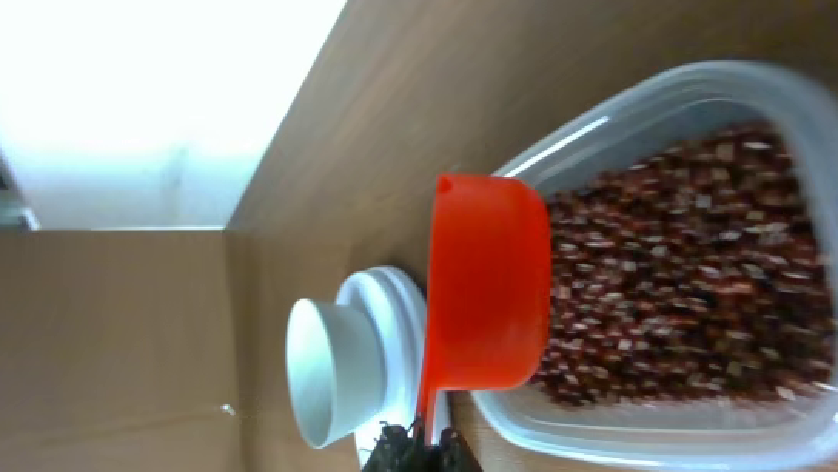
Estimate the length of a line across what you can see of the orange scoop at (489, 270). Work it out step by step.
Actual size ≈ 4.8 cm
Opposite edges: (481, 389), (497, 178)
Size in pixels = sqrt((497 - 481)^2 + (389 - 178)^2) = 212 px
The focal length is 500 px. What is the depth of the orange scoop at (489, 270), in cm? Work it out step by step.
Depth = focal length * actual size / size in pixels = 500 * 4.8 / 212 = 11.3 cm
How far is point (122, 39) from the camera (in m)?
0.538
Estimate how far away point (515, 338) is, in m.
0.107
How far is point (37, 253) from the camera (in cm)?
100.9
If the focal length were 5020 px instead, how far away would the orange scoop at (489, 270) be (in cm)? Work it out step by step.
Depth = focal length * actual size / size in pixels = 5020 * 4.8 / 212 = 113.7 cm
